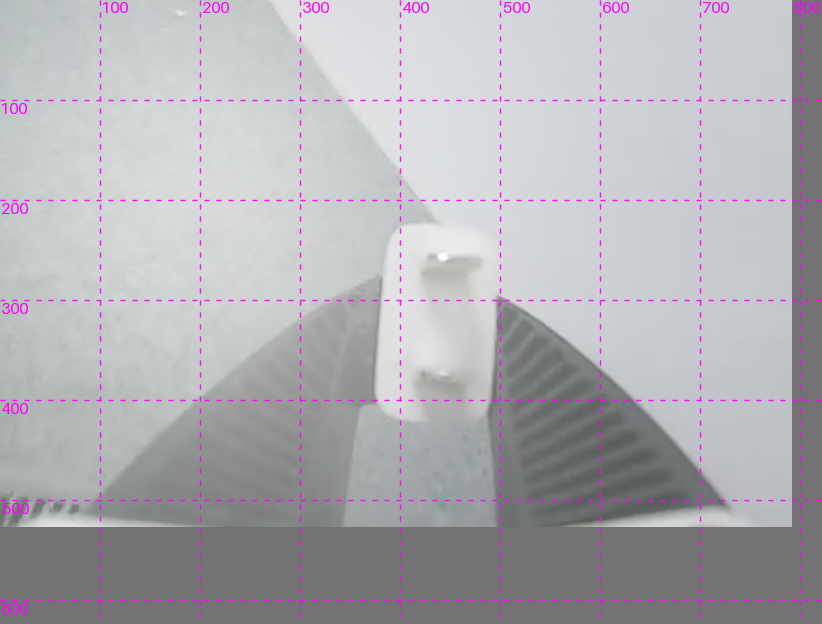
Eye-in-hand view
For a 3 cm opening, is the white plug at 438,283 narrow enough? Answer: Yep
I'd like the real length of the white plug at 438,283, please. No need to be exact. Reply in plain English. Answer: 3 cm, roughly.
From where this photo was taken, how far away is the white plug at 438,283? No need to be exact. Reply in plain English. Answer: About 12 cm from the camera.
